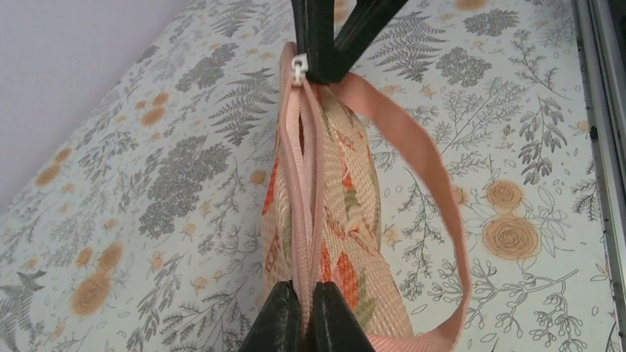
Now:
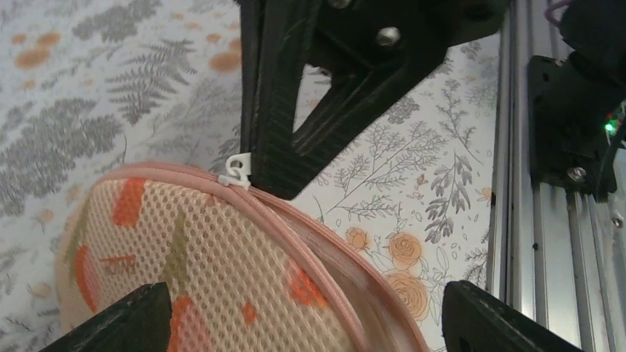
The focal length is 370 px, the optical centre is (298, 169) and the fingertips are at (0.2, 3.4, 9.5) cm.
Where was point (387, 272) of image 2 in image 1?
[490, 219]
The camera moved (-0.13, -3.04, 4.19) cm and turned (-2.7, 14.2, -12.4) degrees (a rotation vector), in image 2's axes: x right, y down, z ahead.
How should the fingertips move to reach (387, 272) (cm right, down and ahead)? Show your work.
In image 1: (490, 219)
Lens distortion: small
Corrected for the turn = (490, 219) rotated by (2.7, -14.2, 12.4) degrees = (373, 225)
Shift in y = 225 − 272 = -47 px
Pixels from centre = 225 − 169 = 56 px
Depth = (focal length × move down − pixels from centre × move ahead) ÷ shift = (370 × (-3.04) − 56 × 4.19) ÷ (-47) = (-1124.8 − 234.64) ÷ (-47) = -1359.44 ÷ (-47) = 28.9 cm
Right of the camera = (x − centre x) × depth ÷ focal length = (387 − 298) × 28.9 ÷ 370 = 7.0 cm
Down from the camera = (y − centre y) × depth ÷ focal length = (272 − 169) × 28.9 ÷ 370 = 8.0 cm
From the fingertips = (right, down, depth) − fingertips = (7.0, 8.0, 28.9) − (0.2, 3.4, 9.5) = (6.8, 4.6, 19.4) cm
Between the fingers? no
